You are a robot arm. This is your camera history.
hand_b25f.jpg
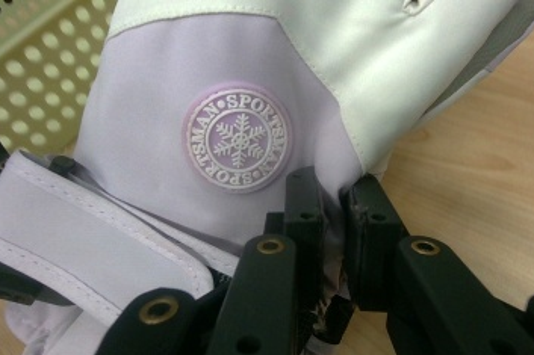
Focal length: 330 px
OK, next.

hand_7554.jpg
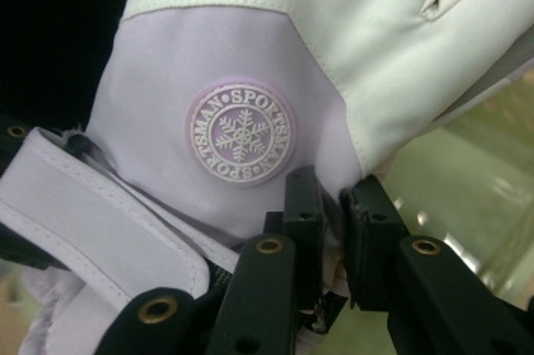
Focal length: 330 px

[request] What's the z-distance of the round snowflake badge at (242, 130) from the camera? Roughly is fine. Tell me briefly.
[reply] The depth of the round snowflake badge at (242, 130) is 9 centimeters.
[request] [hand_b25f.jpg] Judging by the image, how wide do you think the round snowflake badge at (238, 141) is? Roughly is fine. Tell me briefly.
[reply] To fit around the round snowflake badge at (238, 141), the fingers should spread 3 centimeters.
